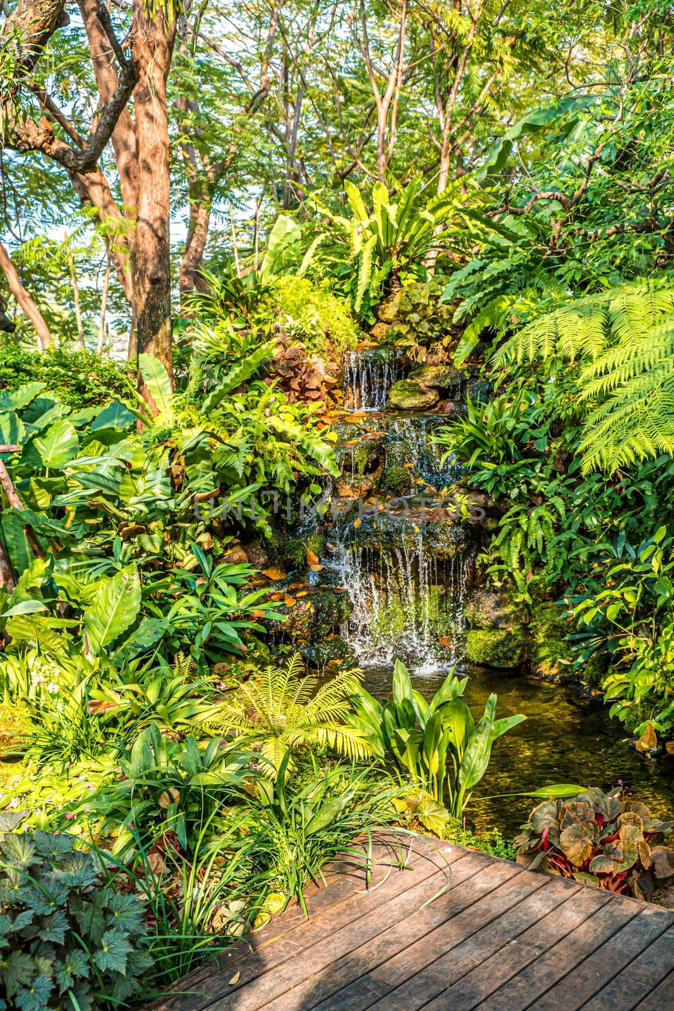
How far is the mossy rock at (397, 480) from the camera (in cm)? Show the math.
Opposite edges: (379, 480), (411, 480)
True size ≈ 30.1 cm
Size in pixels = 411 − 379 = 32 px
Focal length ≈ 730 px
Distance from the camera = focal length × true size / size in pixels = 730 × 30.1 / 32 = 686.7 cm
